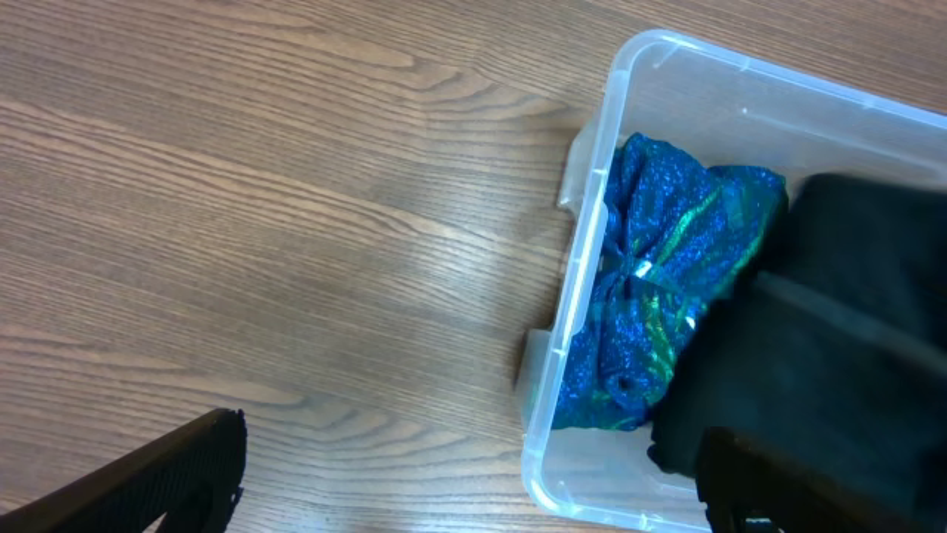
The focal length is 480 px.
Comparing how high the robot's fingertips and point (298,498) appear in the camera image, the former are higher.
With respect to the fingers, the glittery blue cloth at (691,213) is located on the right.
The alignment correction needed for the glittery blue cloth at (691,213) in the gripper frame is 151 mm to the right and 41 mm down.
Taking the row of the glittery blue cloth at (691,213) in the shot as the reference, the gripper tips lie below it.
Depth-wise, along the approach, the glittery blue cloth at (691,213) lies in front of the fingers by 247 mm.
